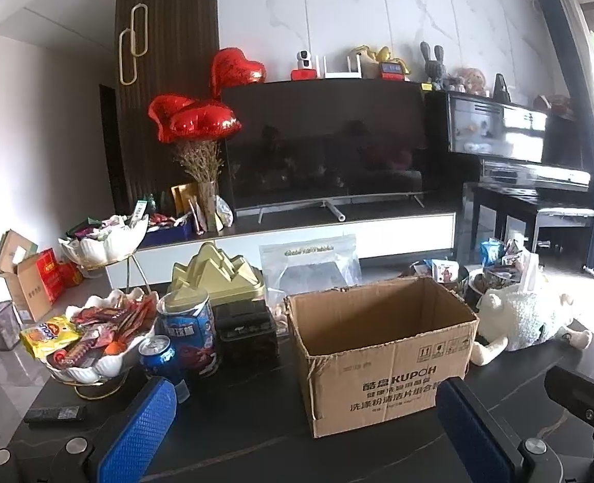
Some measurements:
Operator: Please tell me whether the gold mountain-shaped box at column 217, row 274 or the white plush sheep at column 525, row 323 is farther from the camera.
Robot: gold mountain-shaped box
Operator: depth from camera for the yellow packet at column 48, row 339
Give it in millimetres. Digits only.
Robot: 428
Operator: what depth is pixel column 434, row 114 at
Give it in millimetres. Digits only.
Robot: 1714
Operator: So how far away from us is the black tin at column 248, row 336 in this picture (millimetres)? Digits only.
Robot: 528
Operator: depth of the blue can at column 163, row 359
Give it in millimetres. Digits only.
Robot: 415
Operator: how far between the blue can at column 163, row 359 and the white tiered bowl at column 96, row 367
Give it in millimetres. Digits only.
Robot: 118
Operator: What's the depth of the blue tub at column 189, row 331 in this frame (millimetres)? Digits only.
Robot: 482
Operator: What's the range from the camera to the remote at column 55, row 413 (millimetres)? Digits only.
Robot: 388
